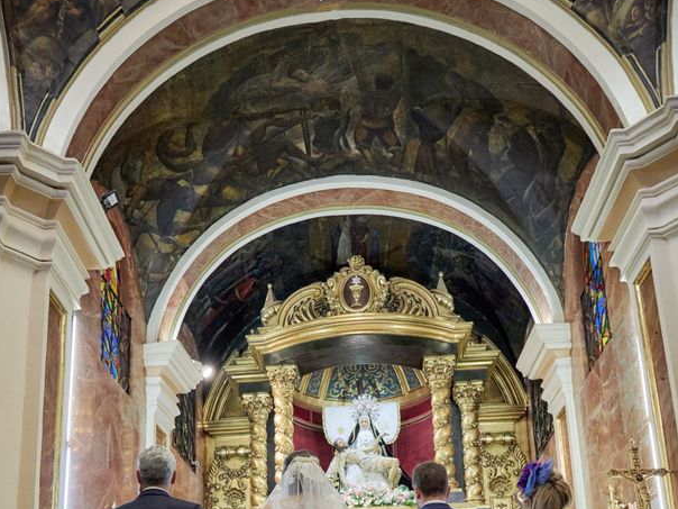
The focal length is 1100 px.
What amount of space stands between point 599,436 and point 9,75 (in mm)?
7091

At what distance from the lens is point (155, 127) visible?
39.3 ft

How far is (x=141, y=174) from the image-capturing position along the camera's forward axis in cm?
1257

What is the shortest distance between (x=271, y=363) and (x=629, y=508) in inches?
275

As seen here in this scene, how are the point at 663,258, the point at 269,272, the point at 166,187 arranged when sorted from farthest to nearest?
the point at 269,272 → the point at 166,187 → the point at 663,258

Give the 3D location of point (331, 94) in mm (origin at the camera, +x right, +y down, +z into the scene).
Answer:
(-83, -1823, 12544)

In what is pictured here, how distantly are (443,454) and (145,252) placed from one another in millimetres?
5092

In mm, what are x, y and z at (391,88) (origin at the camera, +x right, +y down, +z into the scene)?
(591, -1880, 12412)

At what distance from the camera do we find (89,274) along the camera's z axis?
1054 centimetres

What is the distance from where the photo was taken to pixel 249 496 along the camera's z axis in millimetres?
16270

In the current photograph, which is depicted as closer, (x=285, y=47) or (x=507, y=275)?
(x=285, y=47)

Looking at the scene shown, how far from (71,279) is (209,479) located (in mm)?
8434

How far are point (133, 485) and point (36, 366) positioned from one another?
4.66m

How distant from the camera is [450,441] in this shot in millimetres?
15451

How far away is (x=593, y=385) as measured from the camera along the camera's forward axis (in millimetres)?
12068

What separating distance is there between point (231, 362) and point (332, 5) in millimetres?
8029

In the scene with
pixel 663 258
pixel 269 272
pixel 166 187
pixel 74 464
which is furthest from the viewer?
pixel 269 272

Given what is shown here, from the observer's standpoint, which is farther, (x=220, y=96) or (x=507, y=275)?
(x=507, y=275)

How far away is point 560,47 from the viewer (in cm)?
994

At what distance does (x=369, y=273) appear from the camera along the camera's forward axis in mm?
16001

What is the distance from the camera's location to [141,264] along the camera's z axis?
536 inches

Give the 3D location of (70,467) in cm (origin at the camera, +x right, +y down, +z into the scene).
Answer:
(-253, 200, 1031)

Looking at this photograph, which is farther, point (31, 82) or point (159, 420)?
point (159, 420)
